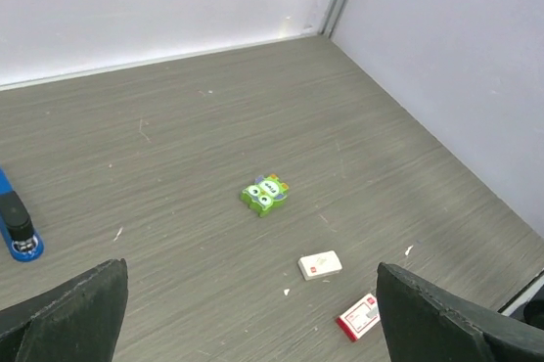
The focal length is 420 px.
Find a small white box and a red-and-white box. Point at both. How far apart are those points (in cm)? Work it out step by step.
Small white box: pixel (320, 265), depth ≈ 59.7 cm
Red-and-white box: pixel (357, 321), depth ≈ 56.0 cm
Gap in the image plane ≈ 8.3 cm
Depth gap = 59.7 − 56.0 = 3.7 cm
Straight-line distance = √(gap in the image plane² + depth gap²) = √(8.3² + 3.7²) = 9.1 cm
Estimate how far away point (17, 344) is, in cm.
8.0
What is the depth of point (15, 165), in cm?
58.8
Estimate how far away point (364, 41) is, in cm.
98.1
